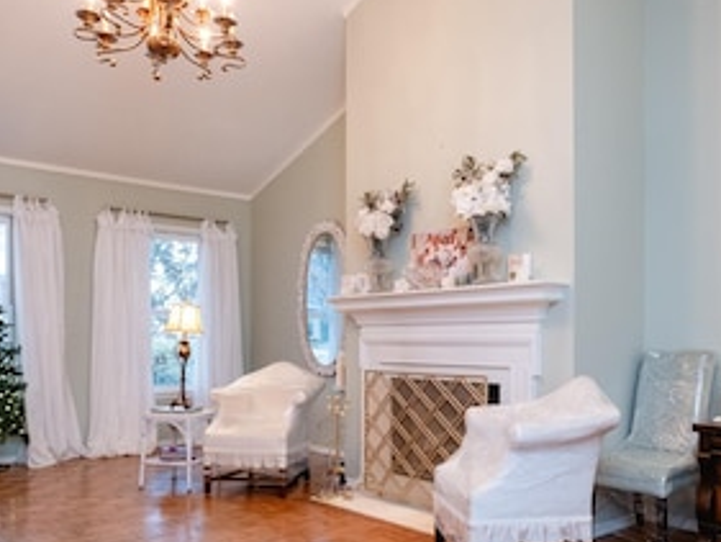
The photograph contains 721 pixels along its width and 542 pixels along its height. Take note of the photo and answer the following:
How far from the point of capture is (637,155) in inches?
178

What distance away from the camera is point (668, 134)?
4.49 meters

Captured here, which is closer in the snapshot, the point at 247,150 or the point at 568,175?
the point at 568,175

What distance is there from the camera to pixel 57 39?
577cm

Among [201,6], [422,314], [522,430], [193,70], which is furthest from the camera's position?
[193,70]

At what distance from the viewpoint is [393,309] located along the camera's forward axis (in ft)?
16.6

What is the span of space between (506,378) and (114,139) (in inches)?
176

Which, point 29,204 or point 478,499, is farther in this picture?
point 29,204

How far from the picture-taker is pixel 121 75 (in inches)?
247

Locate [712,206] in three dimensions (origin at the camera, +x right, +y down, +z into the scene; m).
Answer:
(2.08, -0.37, 4.28)

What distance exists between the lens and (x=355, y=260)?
5.71 metres

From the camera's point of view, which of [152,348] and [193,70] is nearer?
[193,70]

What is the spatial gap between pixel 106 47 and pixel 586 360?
290 cm

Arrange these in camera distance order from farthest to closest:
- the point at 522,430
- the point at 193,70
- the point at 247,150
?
the point at 247,150 → the point at 193,70 → the point at 522,430

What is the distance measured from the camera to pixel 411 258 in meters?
5.08

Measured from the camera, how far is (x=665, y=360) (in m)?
4.20

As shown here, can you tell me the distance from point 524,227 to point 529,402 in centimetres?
108

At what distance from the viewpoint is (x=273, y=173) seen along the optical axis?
818 centimetres

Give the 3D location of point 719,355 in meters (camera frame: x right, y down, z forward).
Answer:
(2.09, 0.49, 4.15)

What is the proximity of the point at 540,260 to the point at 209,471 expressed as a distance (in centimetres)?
302

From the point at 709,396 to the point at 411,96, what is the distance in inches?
108

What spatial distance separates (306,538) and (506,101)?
281 cm

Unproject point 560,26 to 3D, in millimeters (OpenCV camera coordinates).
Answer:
(1137, -1358, 4235)
